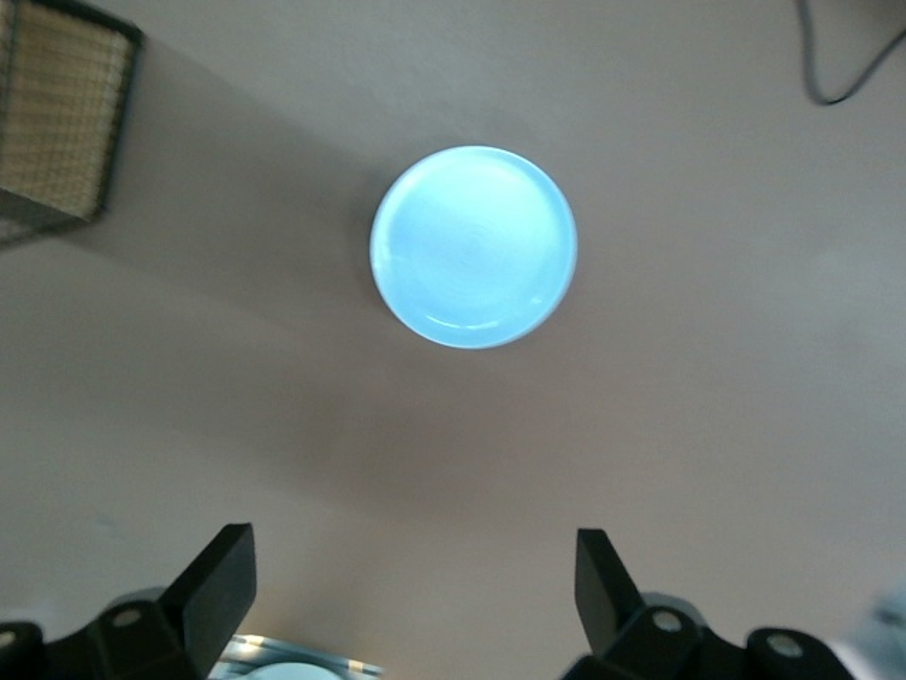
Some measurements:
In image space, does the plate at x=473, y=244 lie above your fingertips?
yes
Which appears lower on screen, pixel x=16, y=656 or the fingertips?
pixel x=16, y=656
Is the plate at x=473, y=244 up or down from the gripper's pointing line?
up
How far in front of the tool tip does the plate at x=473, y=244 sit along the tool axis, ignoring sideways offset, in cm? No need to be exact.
36 cm
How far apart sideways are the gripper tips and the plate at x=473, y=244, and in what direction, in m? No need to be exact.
0.03 m right
